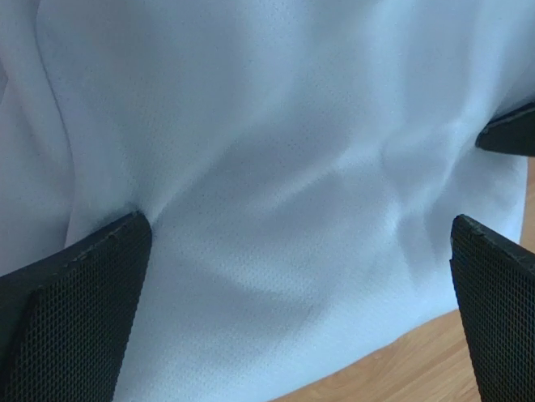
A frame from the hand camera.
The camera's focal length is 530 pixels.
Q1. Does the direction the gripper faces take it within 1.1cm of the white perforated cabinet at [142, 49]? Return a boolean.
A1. White perforated cabinet not visible

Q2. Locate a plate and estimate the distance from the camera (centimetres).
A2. Not found

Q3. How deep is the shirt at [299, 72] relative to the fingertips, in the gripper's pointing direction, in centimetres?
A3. Roughly 3.7cm

